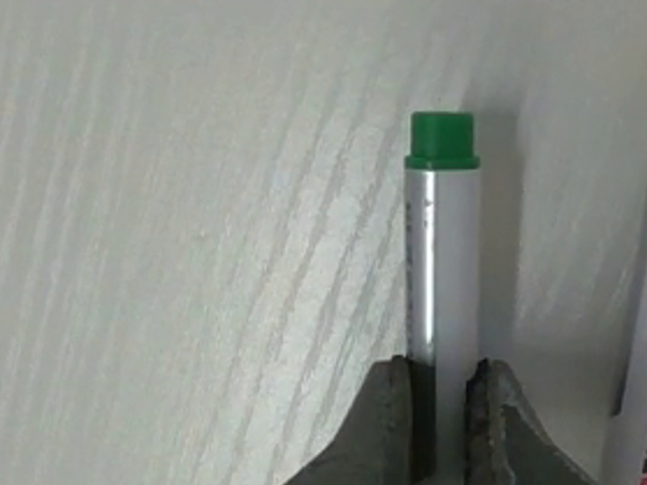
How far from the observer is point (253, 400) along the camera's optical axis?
16.5 centimetres

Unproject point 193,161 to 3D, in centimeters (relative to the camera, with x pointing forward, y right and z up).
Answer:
(16.4, -2.0, 1.3)

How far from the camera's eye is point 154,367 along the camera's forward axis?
6.73 inches

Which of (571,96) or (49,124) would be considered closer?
(571,96)

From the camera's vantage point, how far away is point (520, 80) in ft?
0.469

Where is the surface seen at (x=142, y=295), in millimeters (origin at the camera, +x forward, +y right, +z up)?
(170, -29, -9)

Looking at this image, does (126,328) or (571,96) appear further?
(126,328)

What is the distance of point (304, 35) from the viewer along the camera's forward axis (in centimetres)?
15.5

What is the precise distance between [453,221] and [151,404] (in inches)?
2.55

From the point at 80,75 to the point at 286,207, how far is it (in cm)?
4.2

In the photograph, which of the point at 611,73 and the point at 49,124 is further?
the point at 49,124

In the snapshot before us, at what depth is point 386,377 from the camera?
133 mm

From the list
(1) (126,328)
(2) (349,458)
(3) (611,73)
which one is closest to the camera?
(2) (349,458)

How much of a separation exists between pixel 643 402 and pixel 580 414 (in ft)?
0.037

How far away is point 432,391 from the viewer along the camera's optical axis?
0.414 ft

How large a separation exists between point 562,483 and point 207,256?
0.280ft

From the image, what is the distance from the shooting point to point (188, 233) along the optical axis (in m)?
0.166

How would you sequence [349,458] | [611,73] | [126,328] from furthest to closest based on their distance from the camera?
[126,328]
[611,73]
[349,458]

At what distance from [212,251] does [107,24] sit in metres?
0.040

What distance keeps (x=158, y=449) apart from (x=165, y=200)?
4.2 centimetres

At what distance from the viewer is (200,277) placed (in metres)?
0.166

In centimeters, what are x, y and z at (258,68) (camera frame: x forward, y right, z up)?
(15.8, -1.0, 2.7)

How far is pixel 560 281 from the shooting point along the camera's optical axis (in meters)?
0.144
